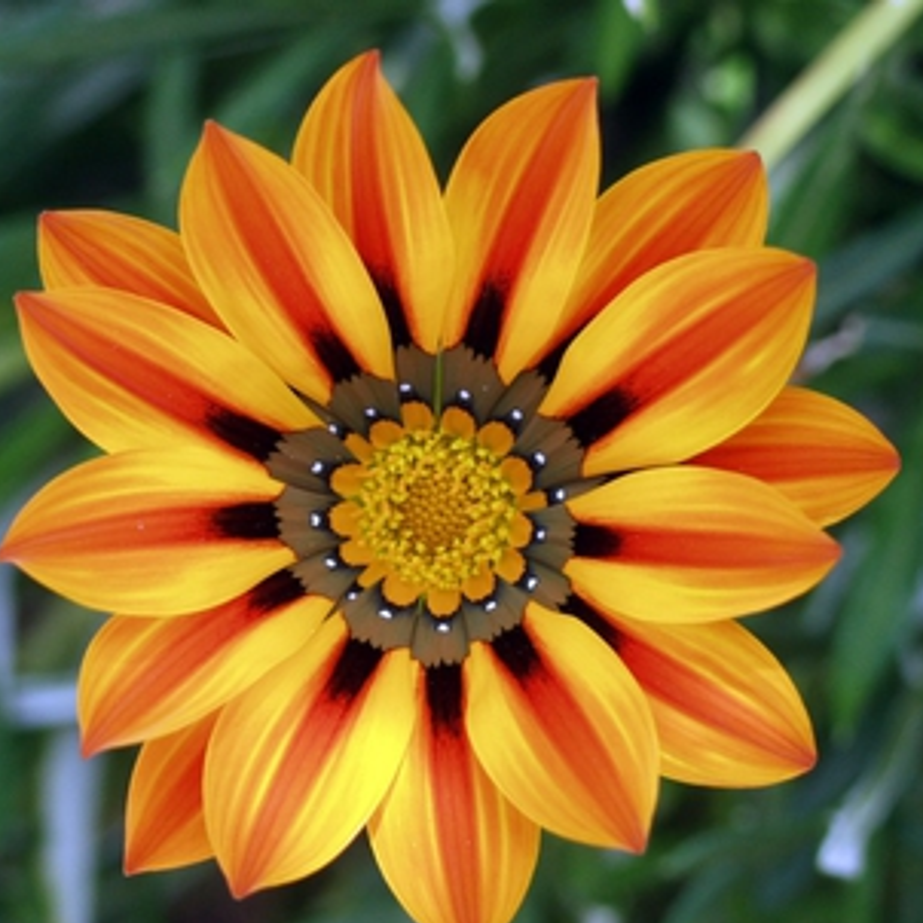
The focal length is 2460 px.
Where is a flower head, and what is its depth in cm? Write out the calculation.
Pixel: (435, 496)
Edge pixels: (80, 692), (814, 276)
Apparent span = sqrt((814 - 80)^2 + (692 - 276)^2) = 844 px
Real span: about 7.3 cm
Distance from the camera = focal length * real span / apparent span = 2460 * 7.3 / 844 = 21.3 cm
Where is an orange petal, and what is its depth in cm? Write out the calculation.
Pixel: (383, 194)
Edge pixels: (337, 74), (435, 346)
Apparent span = sqrt((435 - 337)^2 + (346 - 74)^2) = 289 px
Real span: about 2.4 cm
Distance from the camera = focal length * real span / apparent span = 2460 * 2.4 / 289 = 20.4 cm
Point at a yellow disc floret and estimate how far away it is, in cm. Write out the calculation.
Pixel: (432, 508)
Edge pixels: (377, 423), (487, 594)
Apparent span = sqrt((487 - 377)^2 + (594 - 423)^2) = 203 px
Real span: about 1.9 cm
Distance from the camera = focal length * real span / apparent span = 2460 * 1.9 / 203 = 23.0 cm
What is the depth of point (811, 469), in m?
0.208
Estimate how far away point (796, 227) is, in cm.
28.1
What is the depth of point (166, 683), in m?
0.210
